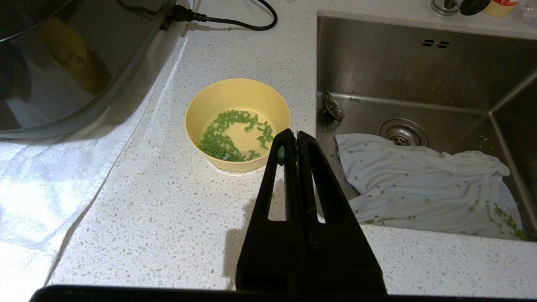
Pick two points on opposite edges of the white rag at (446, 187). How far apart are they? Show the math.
Actual size ≈ 33.1 cm
Opposite edges: (343, 176), (511, 194)
Size in pixels = sqrt((511 - 343)^2 + (194 - 176)^2) = 169 px
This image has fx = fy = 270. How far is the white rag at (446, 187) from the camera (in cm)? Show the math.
Distance = focal length * actual size / size in pixels = 270 * 33.1 / 169 = 52.9 cm
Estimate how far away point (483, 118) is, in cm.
60.9
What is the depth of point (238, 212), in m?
0.285
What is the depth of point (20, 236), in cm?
26.0
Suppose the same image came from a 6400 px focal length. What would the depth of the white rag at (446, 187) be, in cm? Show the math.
Distance = focal length * actual size / size in pixels = 6400 * 33.1 / 169 = 1253.5 cm
